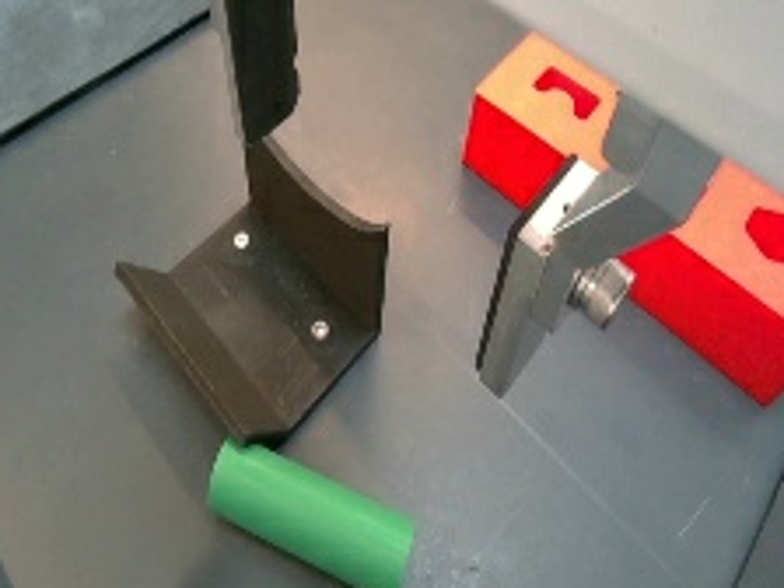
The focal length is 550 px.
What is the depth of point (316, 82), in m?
0.453
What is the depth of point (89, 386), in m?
0.322
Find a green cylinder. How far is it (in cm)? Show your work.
Position in the image: (330, 526)
Opposite edges: (216, 469), (404, 563)
Span in pixels = √((404 − 216)² + (563 − 469)²) = 210 px
Actual span ≈ 9.6 cm
Depth = focal length × actual span ÷ span in pixels = 550 × 9.6 ÷ 210 = 25.1 cm
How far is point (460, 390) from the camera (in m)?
0.326
